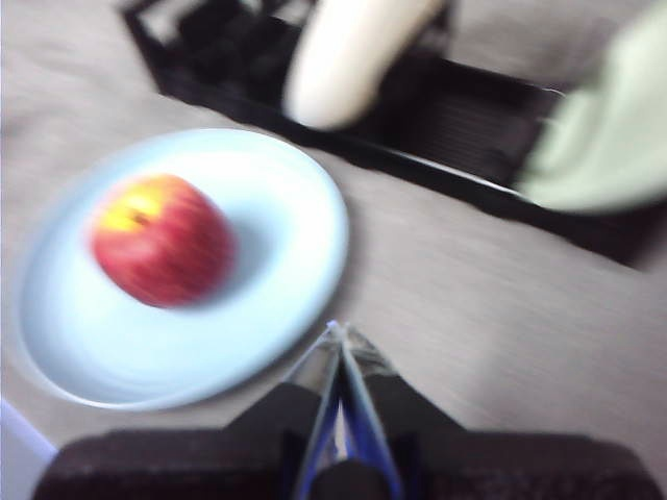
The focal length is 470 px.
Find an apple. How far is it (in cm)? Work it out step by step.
Position in the image: (163, 240)
Endpoints: (113, 192), (211, 290)
Apparent size = √((211 - 113)² + (290 - 192)²) = 139 px
Real size ≈ 7.4 cm
Distance = focal length × real size / apparent size = 470 × 7.4 / 139 = 25.0 cm
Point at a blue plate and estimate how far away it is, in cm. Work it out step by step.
Position in the image: (105, 349)
Endpoints: (54, 390), (301, 153)
Apparent size = √((301 - 54)² + (390 - 153)²) = 342 px
Real size ≈ 19.9 cm
Distance = focal length × real size / apparent size = 470 × 19.9 / 342 = 27.3 cm
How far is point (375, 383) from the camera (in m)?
0.10
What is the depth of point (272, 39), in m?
0.38
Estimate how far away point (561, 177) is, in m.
0.28
